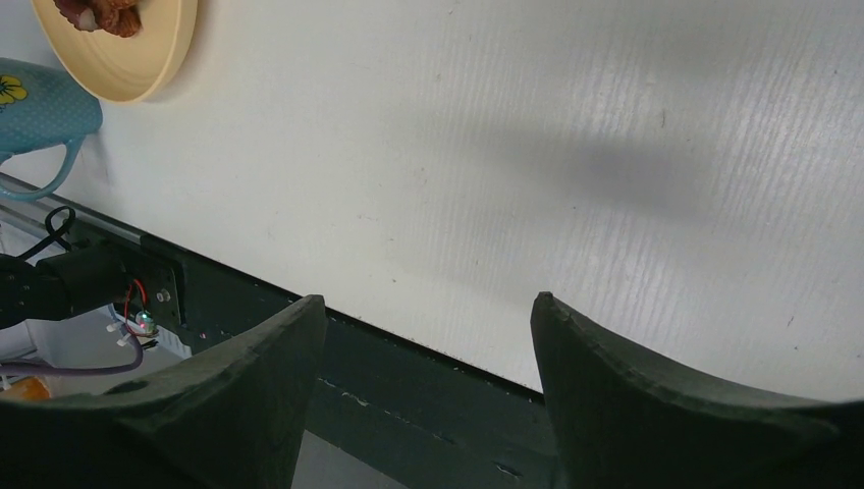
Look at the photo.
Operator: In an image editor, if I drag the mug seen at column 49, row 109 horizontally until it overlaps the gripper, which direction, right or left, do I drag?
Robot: Right.
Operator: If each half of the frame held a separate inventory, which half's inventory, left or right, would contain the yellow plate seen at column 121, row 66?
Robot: Left.
